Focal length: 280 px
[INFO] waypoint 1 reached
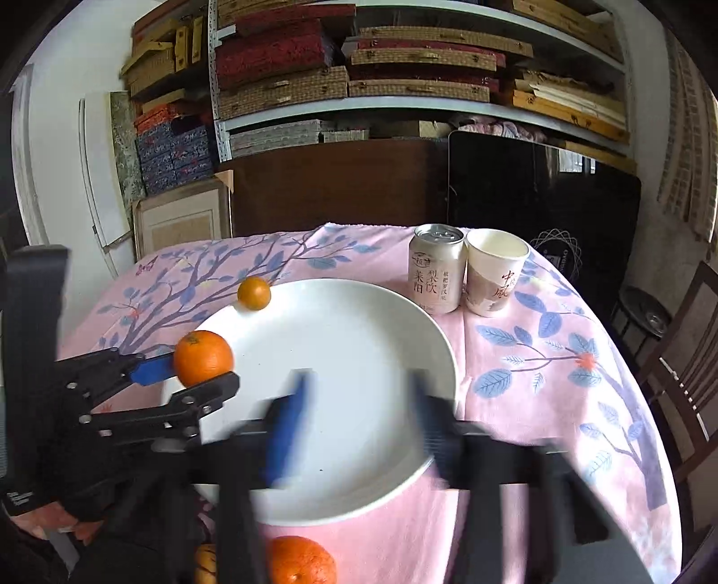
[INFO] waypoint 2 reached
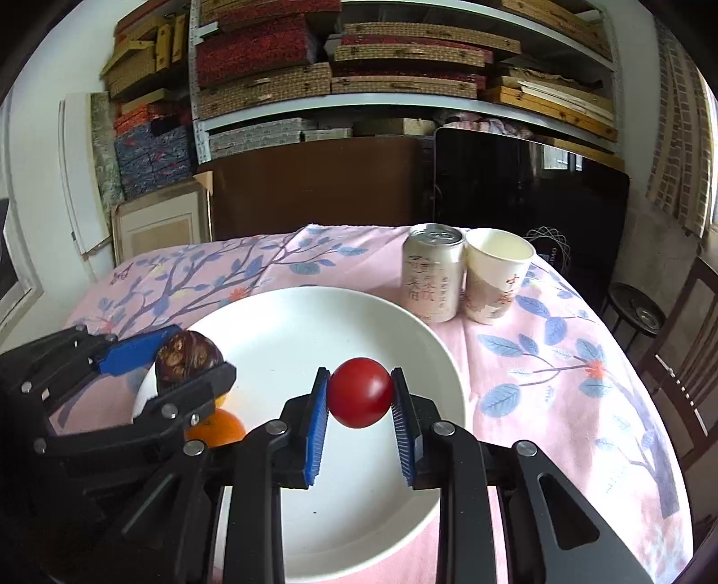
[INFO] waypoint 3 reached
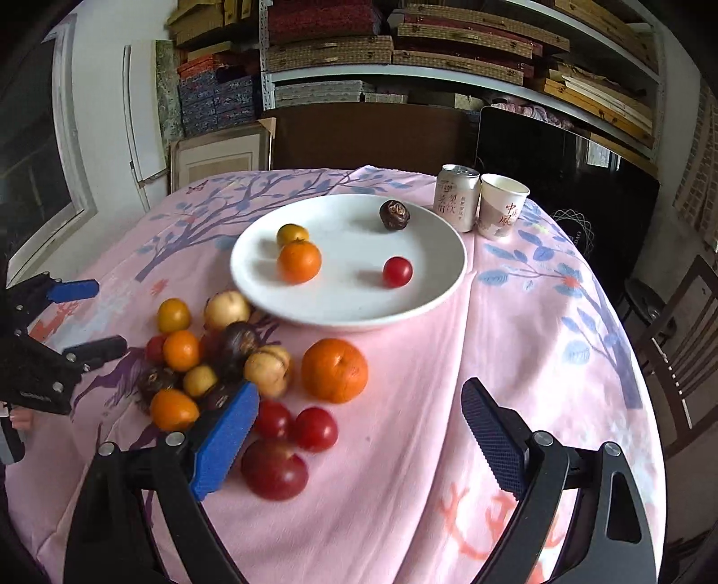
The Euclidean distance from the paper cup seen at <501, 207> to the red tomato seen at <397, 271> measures 18.8 cm.
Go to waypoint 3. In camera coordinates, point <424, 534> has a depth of 12.1 cm.
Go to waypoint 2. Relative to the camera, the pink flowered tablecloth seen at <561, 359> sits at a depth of 21.2 cm.
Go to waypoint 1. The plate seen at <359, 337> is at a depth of 27.6 cm.
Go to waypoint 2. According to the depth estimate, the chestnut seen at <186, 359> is 11.8 cm from the camera.
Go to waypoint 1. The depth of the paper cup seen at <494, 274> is 25.8 cm.
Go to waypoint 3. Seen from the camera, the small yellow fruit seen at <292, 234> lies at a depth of 29.5 cm.
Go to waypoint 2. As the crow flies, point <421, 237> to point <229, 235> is 100.6 cm.
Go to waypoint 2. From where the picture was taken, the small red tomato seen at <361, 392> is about 10.5 cm away.
